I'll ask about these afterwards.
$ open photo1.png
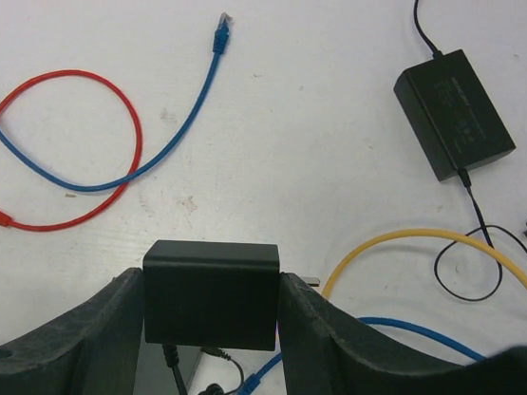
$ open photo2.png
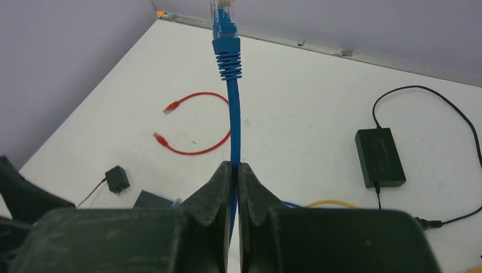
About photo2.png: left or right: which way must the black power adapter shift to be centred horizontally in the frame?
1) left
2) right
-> 1
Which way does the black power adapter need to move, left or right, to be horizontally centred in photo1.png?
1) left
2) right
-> 1
